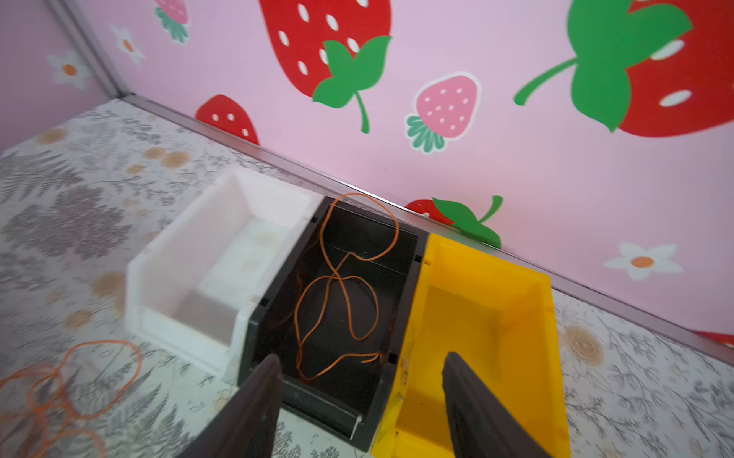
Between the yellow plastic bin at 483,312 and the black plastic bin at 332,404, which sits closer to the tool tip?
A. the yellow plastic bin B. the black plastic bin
B

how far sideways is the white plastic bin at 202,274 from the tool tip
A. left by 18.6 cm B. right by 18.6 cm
A

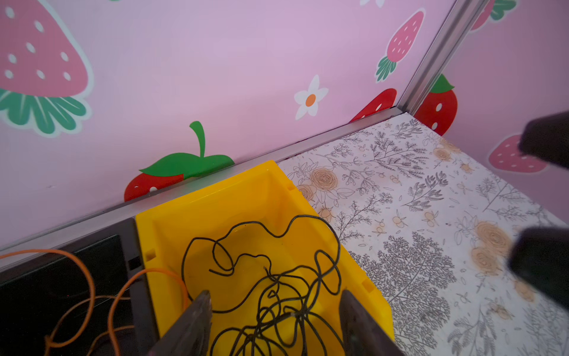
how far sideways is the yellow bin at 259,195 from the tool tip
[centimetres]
Left by 1.5 cm.

